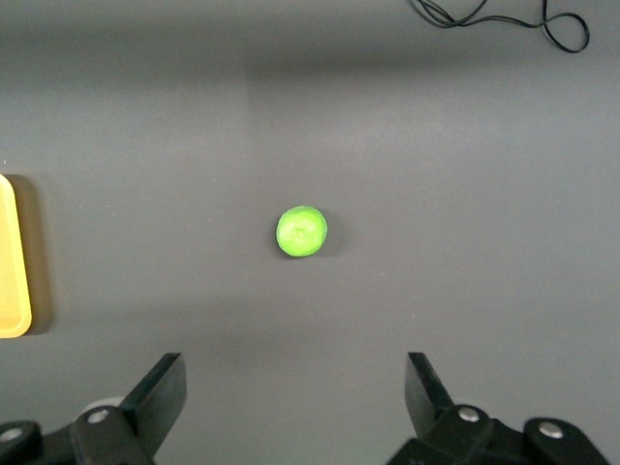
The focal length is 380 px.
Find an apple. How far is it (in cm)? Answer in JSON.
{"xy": [302, 232], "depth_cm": 52.0}
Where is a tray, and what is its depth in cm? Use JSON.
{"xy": [12, 262], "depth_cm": 60.2}
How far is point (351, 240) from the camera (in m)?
0.60
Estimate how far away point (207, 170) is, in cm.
58.4
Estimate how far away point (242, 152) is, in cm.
58.0
